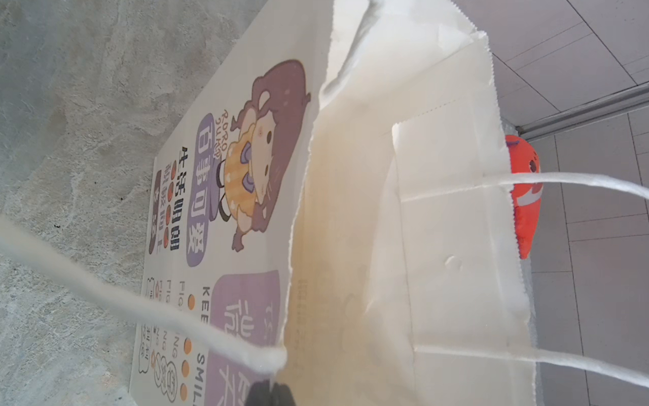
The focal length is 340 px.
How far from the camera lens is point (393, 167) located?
0.26 meters

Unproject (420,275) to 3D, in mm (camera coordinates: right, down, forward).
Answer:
(60, 44, 237)

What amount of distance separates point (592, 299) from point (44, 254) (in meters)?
0.97

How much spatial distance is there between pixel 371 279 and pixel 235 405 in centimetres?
15.6

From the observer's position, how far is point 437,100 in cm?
24.2

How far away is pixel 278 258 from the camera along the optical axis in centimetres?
11.3

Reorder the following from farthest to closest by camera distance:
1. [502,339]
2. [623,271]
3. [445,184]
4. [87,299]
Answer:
[623,271] > [87,299] > [445,184] > [502,339]

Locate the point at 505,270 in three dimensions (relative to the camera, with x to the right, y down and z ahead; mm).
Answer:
(100, 36, 214)

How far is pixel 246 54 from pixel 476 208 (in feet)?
0.52

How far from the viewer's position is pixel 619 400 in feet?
2.42

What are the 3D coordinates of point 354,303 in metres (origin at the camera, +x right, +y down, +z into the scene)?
(0.020, 0.070, 0.261)

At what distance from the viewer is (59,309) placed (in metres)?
0.25

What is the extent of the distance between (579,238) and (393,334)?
0.80 metres

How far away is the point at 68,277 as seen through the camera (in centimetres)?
25.2

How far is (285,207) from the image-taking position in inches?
4.46

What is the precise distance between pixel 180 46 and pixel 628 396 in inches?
37.13

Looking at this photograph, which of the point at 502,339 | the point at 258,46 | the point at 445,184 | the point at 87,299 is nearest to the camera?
the point at 258,46

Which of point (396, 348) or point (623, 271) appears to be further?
point (623, 271)

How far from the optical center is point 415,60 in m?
0.24

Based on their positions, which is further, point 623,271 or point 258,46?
point 623,271

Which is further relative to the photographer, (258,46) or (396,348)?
(396,348)

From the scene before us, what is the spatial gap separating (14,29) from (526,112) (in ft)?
3.12

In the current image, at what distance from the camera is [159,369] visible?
0.679ft
